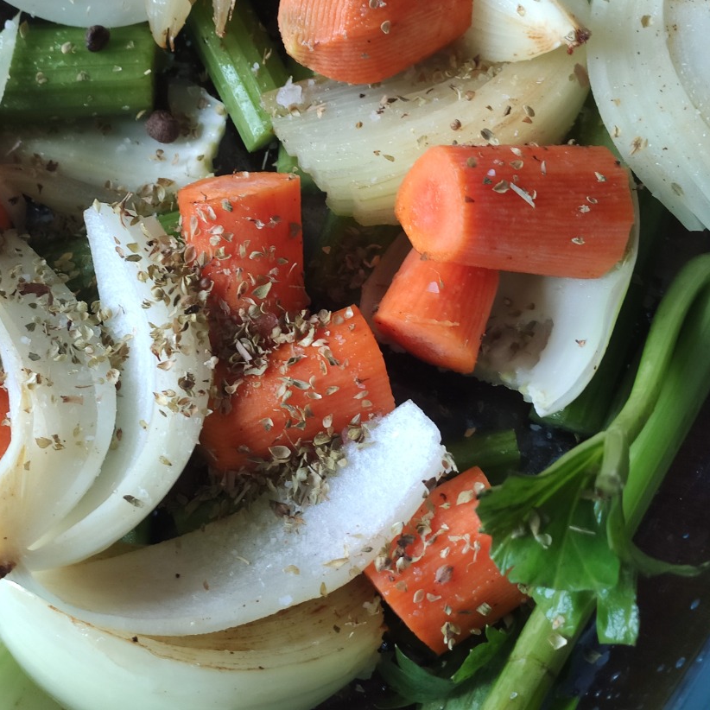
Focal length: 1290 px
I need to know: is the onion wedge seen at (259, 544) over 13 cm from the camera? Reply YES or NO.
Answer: YES
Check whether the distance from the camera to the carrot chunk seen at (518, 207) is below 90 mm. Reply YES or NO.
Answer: NO
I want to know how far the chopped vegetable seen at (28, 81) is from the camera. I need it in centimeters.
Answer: 26.4 cm
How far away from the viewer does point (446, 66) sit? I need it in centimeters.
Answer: 25.2 cm
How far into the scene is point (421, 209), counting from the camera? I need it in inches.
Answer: 9.3 in
